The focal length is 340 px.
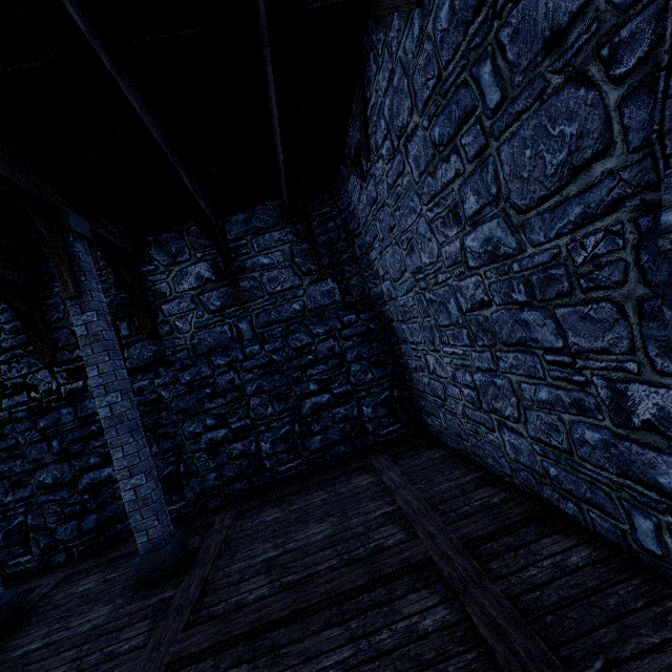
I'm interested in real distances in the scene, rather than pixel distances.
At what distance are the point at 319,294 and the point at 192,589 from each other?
556cm

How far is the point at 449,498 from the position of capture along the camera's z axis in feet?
14.3

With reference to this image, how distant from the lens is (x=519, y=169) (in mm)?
2551

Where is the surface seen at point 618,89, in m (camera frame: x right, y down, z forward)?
(1.47, -1.28, 1.75)

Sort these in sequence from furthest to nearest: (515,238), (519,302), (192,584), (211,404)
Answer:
1. (211,404)
2. (192,584)
3. (519,302)
4. (515,238)

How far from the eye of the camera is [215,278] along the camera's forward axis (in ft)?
24.5

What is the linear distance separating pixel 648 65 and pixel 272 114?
14.7 feet

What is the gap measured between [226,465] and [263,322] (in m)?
3.06

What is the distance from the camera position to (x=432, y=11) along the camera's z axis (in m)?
2.93

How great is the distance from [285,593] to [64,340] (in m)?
6.97

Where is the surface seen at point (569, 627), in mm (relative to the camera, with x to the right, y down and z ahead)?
(1592, 1985, 2289)

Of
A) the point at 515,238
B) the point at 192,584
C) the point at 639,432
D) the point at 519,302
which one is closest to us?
the point at 639,432

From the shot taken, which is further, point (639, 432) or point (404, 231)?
point (404, 231)

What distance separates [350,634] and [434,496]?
84.5 inches

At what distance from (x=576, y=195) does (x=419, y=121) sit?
2.19m

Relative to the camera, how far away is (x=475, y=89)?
8.96 feet

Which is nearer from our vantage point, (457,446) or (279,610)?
(279,610)

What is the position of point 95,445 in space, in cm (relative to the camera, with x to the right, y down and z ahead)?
(-485, 221, 676)

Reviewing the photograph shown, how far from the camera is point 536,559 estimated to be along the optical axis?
2.95 metres

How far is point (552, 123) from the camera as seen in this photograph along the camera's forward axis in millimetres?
2168

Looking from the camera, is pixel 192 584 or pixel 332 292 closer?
pixel 192 584

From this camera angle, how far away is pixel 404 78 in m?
3.69

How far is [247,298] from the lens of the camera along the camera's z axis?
24.7 ft
